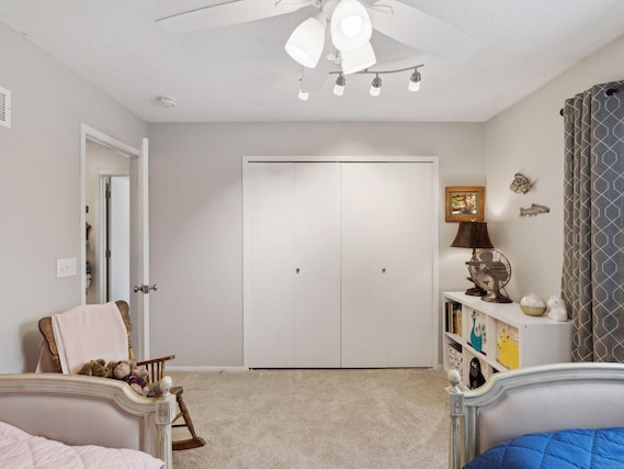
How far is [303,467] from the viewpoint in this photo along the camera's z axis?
2.11m

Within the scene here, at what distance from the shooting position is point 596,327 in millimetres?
2026

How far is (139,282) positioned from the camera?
8.66ft

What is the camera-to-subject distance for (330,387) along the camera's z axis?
3.18m

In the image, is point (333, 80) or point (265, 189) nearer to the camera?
point (333, 80)

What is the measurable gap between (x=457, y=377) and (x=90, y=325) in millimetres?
2022

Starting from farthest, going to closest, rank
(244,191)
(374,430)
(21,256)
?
1. (244,191)
2. (374,430)
3. (21,256)

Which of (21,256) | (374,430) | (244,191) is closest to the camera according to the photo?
(21,256)

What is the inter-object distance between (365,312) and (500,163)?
6.05 feet

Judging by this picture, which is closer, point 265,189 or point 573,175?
point 573,175

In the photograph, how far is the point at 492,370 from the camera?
275 centimetres

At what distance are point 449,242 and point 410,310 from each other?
0.76 meters

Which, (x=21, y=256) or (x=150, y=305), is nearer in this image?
(x=21, y=256)

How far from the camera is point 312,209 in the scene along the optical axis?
11.8 ft

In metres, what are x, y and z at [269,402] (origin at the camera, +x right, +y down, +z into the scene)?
(-0.33, 1.31, 2.90)

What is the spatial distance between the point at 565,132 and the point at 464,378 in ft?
6.76

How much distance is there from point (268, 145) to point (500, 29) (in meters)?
2.21

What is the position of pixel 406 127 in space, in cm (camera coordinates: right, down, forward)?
(92, -104, 362)

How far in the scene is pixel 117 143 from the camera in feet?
9.66

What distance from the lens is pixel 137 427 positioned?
132 centimetres

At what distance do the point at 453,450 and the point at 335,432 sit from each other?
49.4 inches

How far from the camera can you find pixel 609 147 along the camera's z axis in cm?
201

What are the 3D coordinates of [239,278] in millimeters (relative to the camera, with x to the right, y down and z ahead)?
(-701, 425, 3609)
